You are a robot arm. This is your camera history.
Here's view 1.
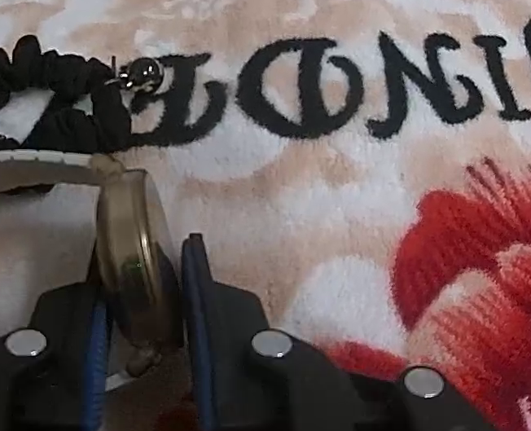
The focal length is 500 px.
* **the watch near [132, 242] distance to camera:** 3.7 inches.
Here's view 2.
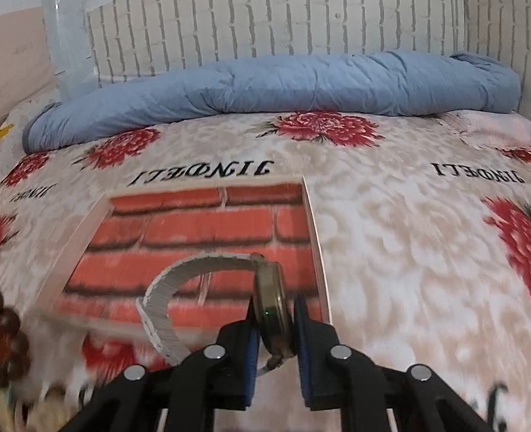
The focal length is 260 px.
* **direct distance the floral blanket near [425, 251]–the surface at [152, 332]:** 11.4 inches.
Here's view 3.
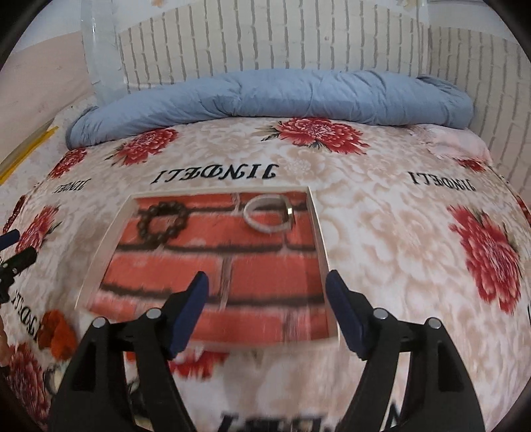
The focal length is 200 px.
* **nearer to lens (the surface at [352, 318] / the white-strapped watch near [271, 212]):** The surface at [352, 318].
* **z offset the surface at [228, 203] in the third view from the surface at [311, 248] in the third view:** 2.6 inches.
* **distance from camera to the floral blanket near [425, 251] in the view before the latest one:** 10.6 inches.
